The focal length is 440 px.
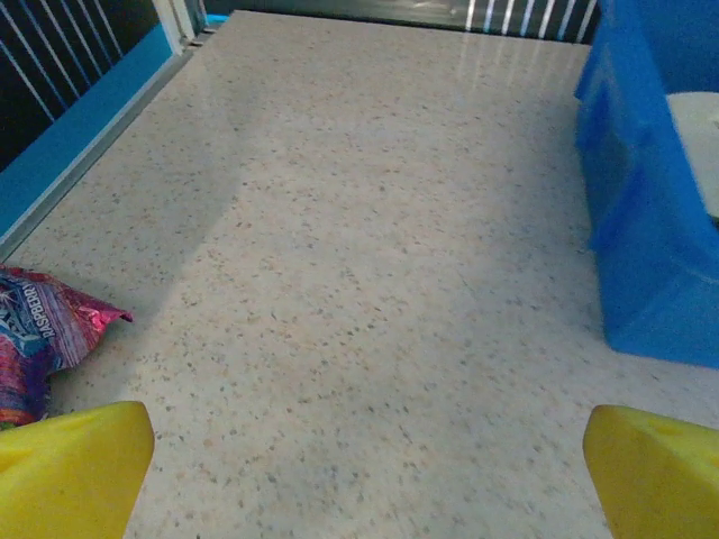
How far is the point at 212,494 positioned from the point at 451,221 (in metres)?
0.21

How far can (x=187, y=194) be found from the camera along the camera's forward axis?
1.012 feet

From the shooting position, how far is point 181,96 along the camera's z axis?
38.4cm

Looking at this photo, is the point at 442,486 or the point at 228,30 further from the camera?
the point at 228,30

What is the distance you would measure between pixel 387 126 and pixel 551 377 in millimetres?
227

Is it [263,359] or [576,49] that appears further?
[576,49]

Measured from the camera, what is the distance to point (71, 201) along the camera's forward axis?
0.31 metres

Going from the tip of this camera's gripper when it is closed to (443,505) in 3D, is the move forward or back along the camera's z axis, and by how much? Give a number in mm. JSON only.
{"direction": "forward", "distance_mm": 92}

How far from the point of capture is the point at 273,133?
13.77 inches

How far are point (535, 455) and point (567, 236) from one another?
14.4cm

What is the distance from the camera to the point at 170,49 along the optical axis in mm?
502

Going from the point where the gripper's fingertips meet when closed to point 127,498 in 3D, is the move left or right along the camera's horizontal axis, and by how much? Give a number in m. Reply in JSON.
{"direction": "left", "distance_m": 0.048}

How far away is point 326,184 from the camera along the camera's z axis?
31.2 cm

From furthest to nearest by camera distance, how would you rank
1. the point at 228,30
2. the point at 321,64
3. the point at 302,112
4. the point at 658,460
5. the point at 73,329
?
the point at 228,30, the point at 321,64, the point at 302,112, the point at 73,329, the point at 658,460

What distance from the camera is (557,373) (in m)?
0.23

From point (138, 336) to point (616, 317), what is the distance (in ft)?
0.83

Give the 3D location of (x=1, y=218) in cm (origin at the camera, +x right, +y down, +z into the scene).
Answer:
(-25.1, -3.5, 30.3)

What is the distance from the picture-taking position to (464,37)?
17.26 inches

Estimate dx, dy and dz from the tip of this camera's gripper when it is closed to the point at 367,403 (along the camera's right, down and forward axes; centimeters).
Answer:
(0.3, 3.2, 12.2)

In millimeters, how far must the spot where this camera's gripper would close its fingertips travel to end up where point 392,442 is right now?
119

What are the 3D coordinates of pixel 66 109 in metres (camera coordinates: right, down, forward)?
(-0.260, -0.142, 0.385)

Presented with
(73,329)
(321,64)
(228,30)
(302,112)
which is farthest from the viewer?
(228,30)

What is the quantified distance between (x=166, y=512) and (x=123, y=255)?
159mm

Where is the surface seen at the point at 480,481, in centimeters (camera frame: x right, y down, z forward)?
(5.3, 9.4, 19.1)

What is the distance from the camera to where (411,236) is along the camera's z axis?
28.2cm

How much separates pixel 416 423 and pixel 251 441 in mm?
78

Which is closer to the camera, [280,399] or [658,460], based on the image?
[658,460]
